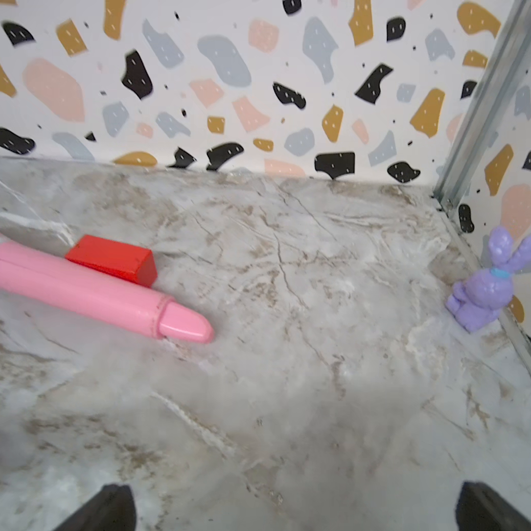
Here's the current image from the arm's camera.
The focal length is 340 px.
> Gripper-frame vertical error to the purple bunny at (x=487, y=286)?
down: 2.2 centimeters
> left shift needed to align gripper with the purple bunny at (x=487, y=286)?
no
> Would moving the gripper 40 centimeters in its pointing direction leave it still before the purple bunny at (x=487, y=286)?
no
